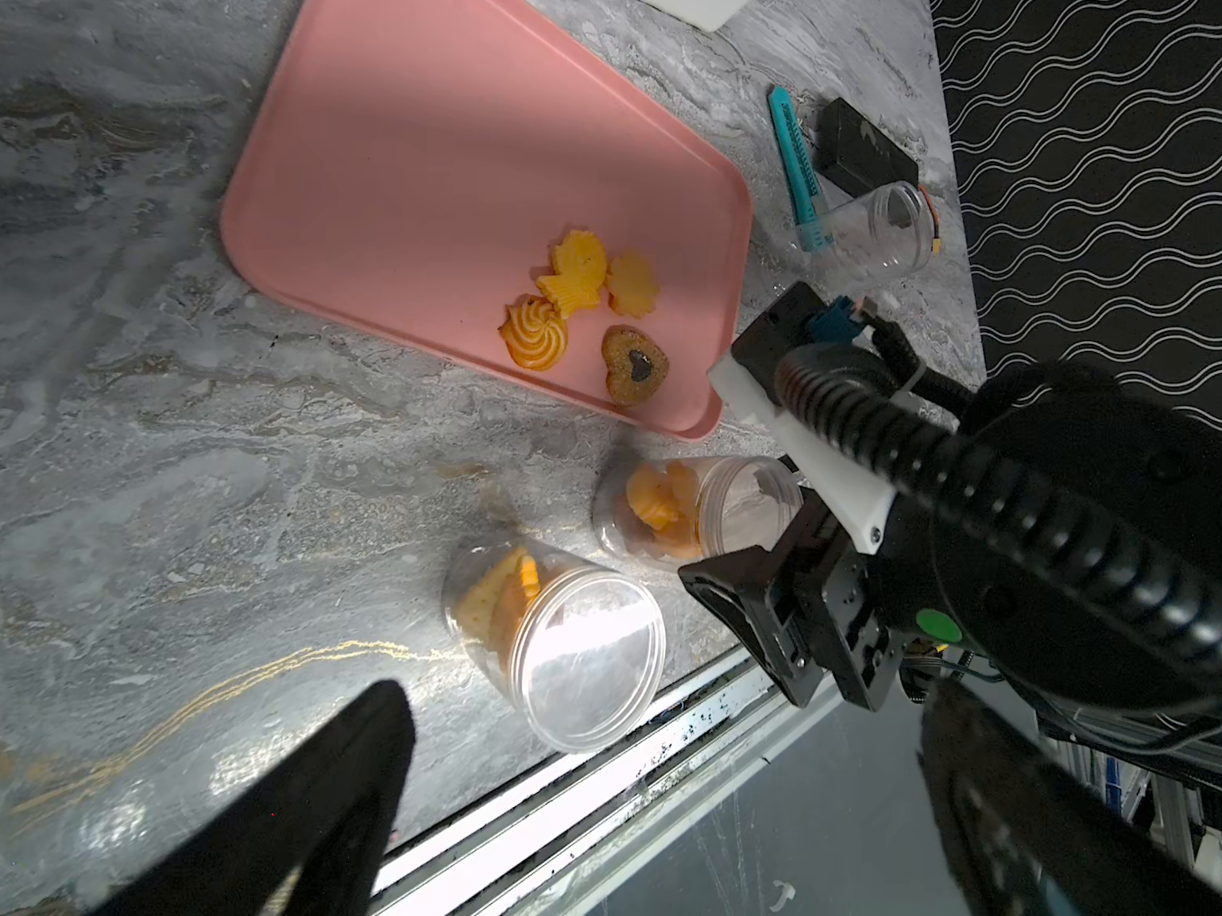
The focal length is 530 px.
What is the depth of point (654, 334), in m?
0.381
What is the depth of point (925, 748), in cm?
9.7
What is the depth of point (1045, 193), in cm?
67.2
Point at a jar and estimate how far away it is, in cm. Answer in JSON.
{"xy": [557, 626], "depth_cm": 19.9}
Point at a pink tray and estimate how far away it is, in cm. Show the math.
Pixel: (451, 136)
Edges: (267, 94), (743, 258)
Size in pixels = sqrt((743 - 267)^2 + (258 - 94)^2) = 503 px
Physical size ≈ 31.1 cm
Depth = focal length * physical size / size in pixels = 530 * 31.1 / 503 = 32.8 cm
